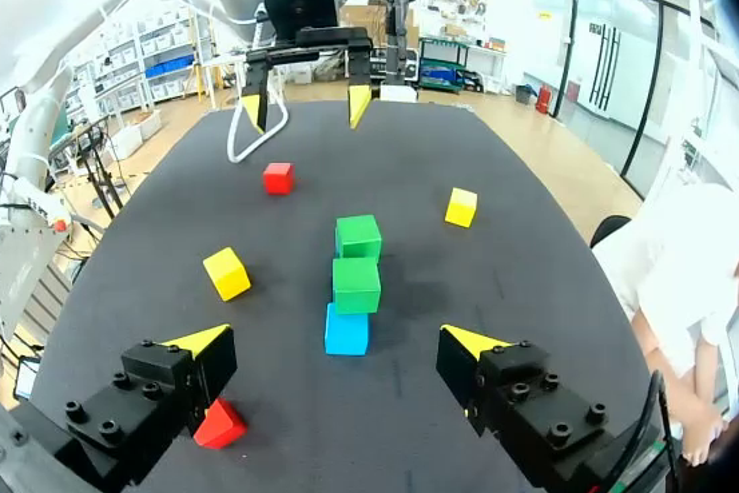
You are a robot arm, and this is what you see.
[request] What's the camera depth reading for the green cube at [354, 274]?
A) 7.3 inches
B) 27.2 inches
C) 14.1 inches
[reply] A) 7.3 inches
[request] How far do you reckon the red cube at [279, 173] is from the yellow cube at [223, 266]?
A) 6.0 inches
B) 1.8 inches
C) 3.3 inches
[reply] A) 6.0 inches
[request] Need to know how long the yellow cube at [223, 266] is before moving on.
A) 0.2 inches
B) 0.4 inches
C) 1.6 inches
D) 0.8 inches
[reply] C) 1.6 inches
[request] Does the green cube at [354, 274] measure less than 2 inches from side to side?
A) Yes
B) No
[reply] A) Yes
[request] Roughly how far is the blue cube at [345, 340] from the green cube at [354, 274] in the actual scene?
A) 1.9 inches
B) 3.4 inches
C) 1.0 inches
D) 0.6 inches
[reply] A) 1.9 inches
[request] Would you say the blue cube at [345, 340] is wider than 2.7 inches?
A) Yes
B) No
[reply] B) No
